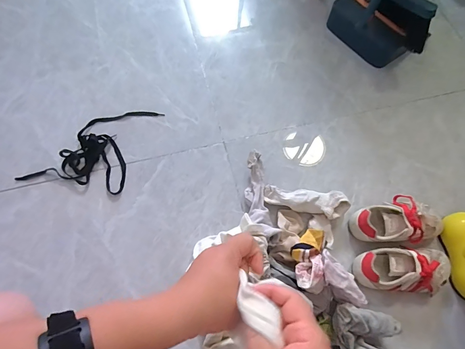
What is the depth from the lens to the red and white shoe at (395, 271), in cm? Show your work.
Opposite edges: (352, 263), (450, 274)
Actual span across the view: about 20.7 cm
Span in pixels = sqrt((450 - 352)^2 + (274 - 263)^2) = 99 px
Focal length: about 300 px
Distance from the camera = focal length * actual span / span in pixels = 300 * 20.7 / 99 = 62.7 cm
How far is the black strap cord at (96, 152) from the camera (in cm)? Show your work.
Opposite edges: (14, 179), (164, 115)
Actual span across the view: about 40.9 cm
Span in pixels = sqrt((164 - 14)^2 + (179 - 115)^2) = 163 px
Distance from the camera = focal length * actual span / span in pixels = 300 * 40.9 / 163 = 75.3 cm
